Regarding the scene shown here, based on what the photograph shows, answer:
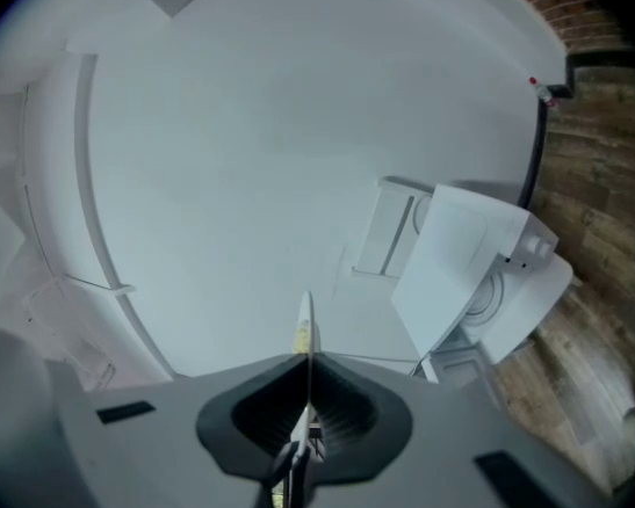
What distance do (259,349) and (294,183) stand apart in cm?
93.8

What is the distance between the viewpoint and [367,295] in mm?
752

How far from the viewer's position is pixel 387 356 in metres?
1.015

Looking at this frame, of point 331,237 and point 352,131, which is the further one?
point 331,237

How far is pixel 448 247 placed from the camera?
1.334ft

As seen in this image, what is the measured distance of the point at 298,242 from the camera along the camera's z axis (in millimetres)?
633

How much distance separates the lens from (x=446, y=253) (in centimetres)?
41.3

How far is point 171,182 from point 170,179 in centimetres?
1.4

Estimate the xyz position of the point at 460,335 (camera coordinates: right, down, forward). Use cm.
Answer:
(49.6, 27.5, 47.5)

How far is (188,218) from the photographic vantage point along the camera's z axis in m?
0.569

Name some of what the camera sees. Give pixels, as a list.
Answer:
- microwave [475, 268]

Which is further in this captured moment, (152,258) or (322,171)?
(152,258)

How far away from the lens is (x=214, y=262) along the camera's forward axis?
0.661 meters

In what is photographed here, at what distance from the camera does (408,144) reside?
48.1cm

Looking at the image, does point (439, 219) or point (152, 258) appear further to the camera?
point (152, 258)

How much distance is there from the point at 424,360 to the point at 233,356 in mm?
1099

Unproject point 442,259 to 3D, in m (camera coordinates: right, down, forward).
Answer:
(0.343, 0.011, 0.425)

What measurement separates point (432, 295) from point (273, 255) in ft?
1.805
